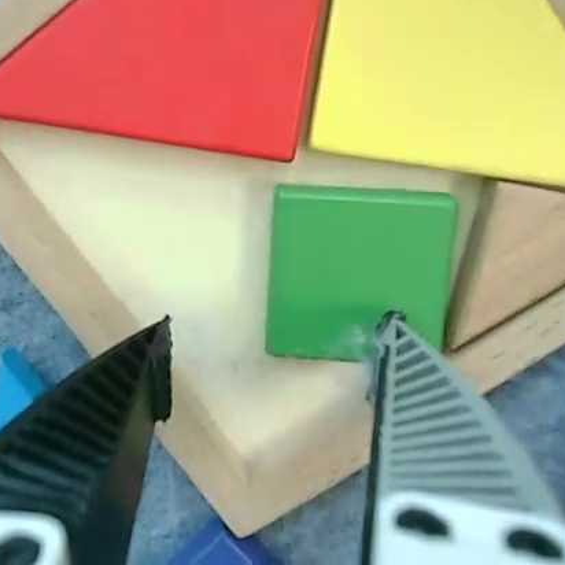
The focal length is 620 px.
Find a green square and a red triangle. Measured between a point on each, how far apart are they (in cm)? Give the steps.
Green square: pixel (362, 266), depth ~ 11.9 cm
Red triangle: pixel (183, 30), depth ~ 11.4 cm
Difference across the image ~ 5.6 cm
Depth difference = 11.9 - 11.4 = 0.5 cm
Distance = sqrt(difference across the image**2 + depth difference**2) = sqrt(5.6**2 + 0.5**2) = 5.6 cm
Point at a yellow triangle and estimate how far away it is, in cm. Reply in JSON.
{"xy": [455, 44], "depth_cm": 10.9}
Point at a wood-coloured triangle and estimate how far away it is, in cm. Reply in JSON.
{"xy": [538, 251], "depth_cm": 11.6}
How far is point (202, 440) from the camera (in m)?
0.131
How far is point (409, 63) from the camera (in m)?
0.111
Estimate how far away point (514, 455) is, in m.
0.084
